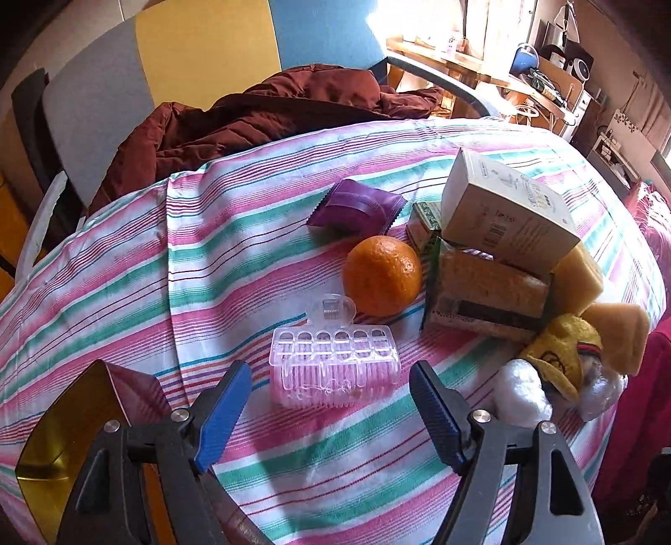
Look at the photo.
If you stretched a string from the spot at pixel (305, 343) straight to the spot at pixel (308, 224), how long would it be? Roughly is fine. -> 0.11 meters
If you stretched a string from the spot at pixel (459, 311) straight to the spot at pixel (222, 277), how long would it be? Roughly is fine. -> 0.17 meters
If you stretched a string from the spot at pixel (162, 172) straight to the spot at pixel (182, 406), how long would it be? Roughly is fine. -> 0.35 meters
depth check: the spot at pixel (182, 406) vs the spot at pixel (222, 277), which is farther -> the spot at pixel (222, 277)
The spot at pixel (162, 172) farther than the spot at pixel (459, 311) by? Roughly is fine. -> 0.16 meters
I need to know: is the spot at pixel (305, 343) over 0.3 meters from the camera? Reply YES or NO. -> NO
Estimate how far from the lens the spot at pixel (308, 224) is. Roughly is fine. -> 0.20 meters
